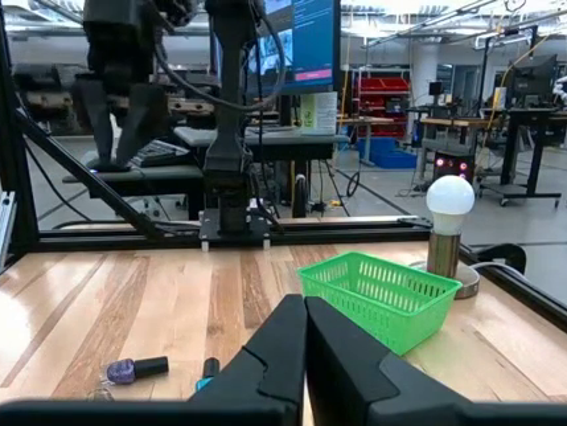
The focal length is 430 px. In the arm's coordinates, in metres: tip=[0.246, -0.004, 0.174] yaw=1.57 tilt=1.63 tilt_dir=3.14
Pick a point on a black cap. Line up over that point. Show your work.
Black cap: at (147, 365)
Going straight down, the gripper lands: below the picture
Error right in the picture ≈ -0.117 m
Error up in the picture ≈ 0.251 m
Picture right, in the arm's axes = (cos(yaw), sin(yaw)) = (cos(1.57), sin(1.57)) = (0.001, 1.000)
Picture up, in the arm's axes = (-sin(yaw), cos(yaw)) = (-1.000, 0.001)
Move = error right × picture right + error up × picture up = -0.117 × (0.001, 1.000) + 0.251 × (-1.000, 0.001) = (-0.251, -0.117) m
Goal = tip + move = (0.246, -0.004) + (-0.251, -0.117) = (-0.005, -0.121) m
Distance to move = √((-0.251)² + (-0.117)²) = 0.277 m
Lined up already (within 0.02 m)? 0.277 ≥ 0.02, so no
